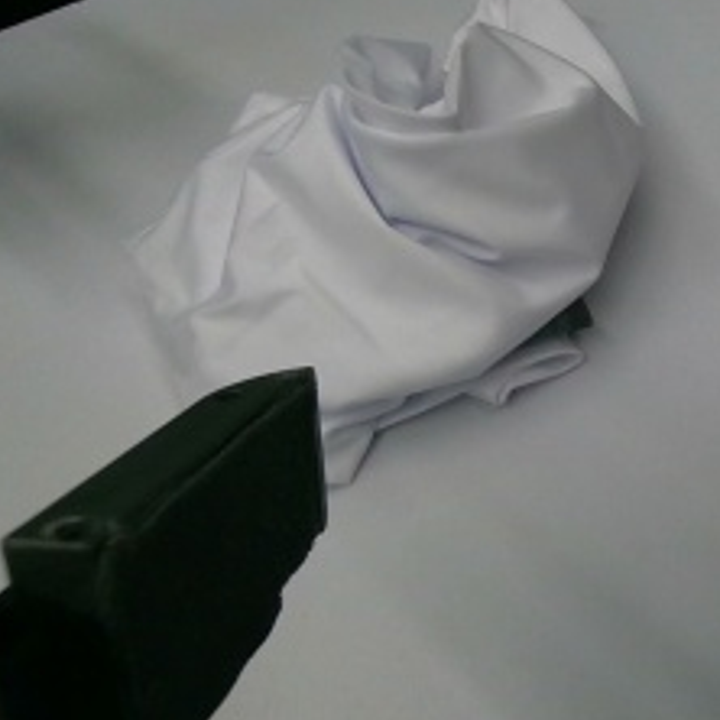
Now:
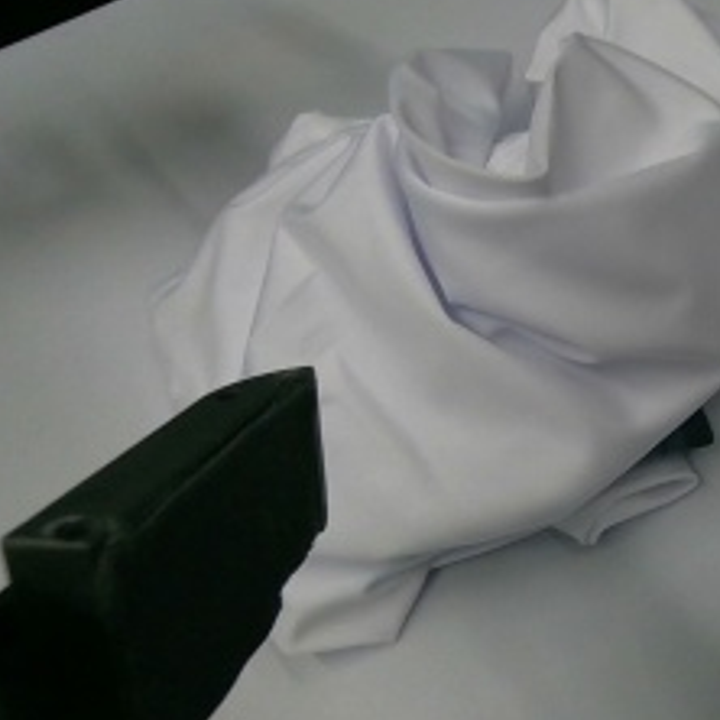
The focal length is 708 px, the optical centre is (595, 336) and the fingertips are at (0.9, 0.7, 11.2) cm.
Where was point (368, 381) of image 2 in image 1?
[324, 279]
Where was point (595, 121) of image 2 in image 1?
[494, 83]
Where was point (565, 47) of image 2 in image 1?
[470, 31]
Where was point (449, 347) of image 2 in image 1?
[387, 249]
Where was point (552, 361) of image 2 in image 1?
[465, 260]
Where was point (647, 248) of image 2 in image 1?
[535, 172]
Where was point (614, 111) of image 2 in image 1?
[509, 77]
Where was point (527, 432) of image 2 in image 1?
[447, 312]
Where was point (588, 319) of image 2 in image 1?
[493, 224]
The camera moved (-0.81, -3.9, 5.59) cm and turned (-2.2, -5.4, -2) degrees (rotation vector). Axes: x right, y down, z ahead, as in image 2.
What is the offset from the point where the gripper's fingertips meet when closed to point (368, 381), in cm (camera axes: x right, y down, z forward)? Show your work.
Match in image 1: (324, 279)
Lens distortion: small
Corrected for the turn = (324, 279) rotated by (2.2, 5.4, 2) degrees = (400, 246)
Shift in y = 246 - 381 = -135 px
Pixels from centre = 246 - 336 = -90 px
Depth = (focal length * move down - pixels from centre * move ahead) / shift = (708 * (-3.9) - (-90) * 5.59) / (-135) = (-2761.2 - (-503.1)) / (-135) = -2258.1 / (-135) = 16.7 cm
Right of the camera = (x - centre x) * depth / focal length = (368 - 595) * 16.7 / 708 = -5.4 cm
Down from the camera = (y - centre y) * depth / focal length = (381 - 336) * 16.7 / 708 = 1.1 cm
From the fingertips = (right, down, depth) - fingertips = (-5.4, 1.1, 16.7) - (0.9, 0.7, 11.2) = (-6.3, 0.4, 5.5) cm
Would closing now pinch that exact spot? no
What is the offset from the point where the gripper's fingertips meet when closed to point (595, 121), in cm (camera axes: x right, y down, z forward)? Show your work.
Match in image 1: (494, 83)
Lens distortion: small
Corrected for the turn = (494, 83) rotated by (2.2, 5.4, 2) degrees = (570, 52)
Shift in y = 52 - 121 = -69 px
Pixels from centre = 52 - 336 = -284 px
Depth = (focal length * move down - pixels from centre * move ahead) / shift = (708 * (-3.9) - (-284) * 5.59) / (-69) = (-2761.2 - (-1587.56)) / (-69) = -1173.64 / (-69) = 17.0 cm
Right of the camera = (x - centre x) * depth / focal length = (595 - 595) * 17.0 / 708 = 0.0 cm
Down from the camera = (y - centre y) * depth / focal length = (121 - 336) * 17.0 / 708 = -5.2 cm
From the fingertips = (right, down, depth) - fingertips = (0.0, -5.2, 17.0) - (0.9, 0.7, 11.2) = (-0.9, -5.9, 5.8) cm
Would closing now pinch that exact spot? no
